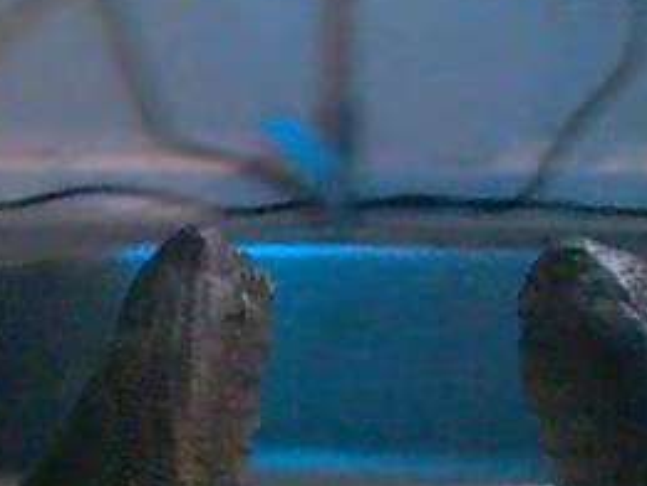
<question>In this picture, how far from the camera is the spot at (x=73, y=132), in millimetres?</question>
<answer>727 mm</answer>
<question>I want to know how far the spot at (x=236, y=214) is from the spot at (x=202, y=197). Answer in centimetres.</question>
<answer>3.2 cm</answer>
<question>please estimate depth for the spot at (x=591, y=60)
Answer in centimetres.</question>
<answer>74.5 cm</answer>
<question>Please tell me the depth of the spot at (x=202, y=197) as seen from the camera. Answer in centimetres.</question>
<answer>73.8 cm</answer>
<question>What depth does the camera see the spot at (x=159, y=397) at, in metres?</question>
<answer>0.073 m</answer>
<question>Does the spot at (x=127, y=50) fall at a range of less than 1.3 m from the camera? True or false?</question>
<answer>True</answer>
